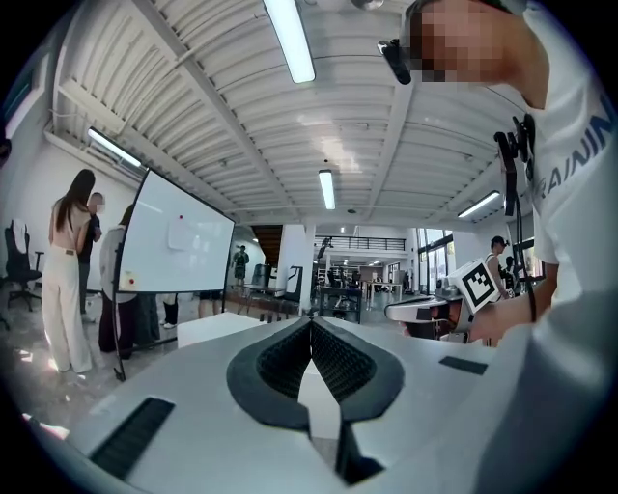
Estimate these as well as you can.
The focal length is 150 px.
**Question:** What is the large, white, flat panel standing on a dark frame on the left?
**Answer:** A whiteboard

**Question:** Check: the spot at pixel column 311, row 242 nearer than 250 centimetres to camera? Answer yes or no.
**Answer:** no

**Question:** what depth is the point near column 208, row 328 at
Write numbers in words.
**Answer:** one hundred four centimetres

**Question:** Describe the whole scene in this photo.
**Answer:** A wide fisheye view shows a bright indoor workspace with a white ribbed ceiling, strip lights and large windows. Black gripper jaws are in the foreground, and a person in a white shirt with a blurred face leans in on the right. Other people stand near a whiteboard on the left, with tables and chairs further back.

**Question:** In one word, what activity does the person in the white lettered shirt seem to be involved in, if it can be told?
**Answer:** Unclear

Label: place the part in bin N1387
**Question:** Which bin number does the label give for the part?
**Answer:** N1387

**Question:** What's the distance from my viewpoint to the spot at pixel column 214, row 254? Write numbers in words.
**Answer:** one hundred fifty-one centimetres

